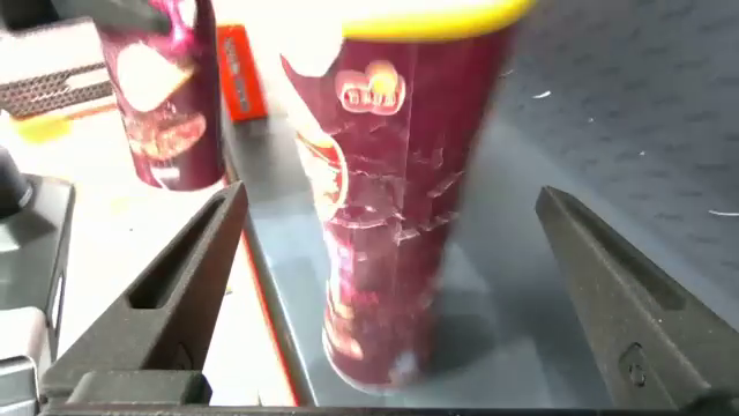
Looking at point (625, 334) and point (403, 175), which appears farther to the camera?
point (403, 175)

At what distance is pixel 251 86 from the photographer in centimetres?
38.8

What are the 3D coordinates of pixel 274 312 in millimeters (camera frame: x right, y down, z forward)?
(-65, 74, 266)

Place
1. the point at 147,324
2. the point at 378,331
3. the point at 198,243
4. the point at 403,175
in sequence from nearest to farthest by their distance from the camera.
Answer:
1. the point at 147,324
2. the point at 198,243
3. the point at 403,175
4. the point at 378,331

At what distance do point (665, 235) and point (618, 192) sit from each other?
4.6cm

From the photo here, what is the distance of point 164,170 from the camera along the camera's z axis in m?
0.258

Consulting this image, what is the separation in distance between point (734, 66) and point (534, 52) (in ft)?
0.479

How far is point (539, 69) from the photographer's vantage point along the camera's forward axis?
33.6 centimetres

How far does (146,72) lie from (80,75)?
22.31 inches

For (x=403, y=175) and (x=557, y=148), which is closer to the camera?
(x=403, y=175)

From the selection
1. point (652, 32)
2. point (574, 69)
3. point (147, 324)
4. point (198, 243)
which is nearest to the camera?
point (147, 324)

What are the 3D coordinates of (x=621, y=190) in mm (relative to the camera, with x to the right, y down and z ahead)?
(209, -14, 306)

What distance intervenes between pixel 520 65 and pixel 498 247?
0.591ft

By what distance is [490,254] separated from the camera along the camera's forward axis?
30.0 cm

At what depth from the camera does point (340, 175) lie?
12.3cm

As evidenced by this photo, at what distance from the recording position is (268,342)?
0.256 metres

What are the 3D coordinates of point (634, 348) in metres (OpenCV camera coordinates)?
(0.056, 0.029, 0.078)

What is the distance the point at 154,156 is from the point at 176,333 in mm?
212

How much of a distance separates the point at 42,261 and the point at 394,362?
1.336 ft

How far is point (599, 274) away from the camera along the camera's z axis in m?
0.090

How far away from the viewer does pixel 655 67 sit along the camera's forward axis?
9.95 inches

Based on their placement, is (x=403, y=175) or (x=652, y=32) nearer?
(x=403, y=175)

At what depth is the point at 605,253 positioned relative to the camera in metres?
0.091
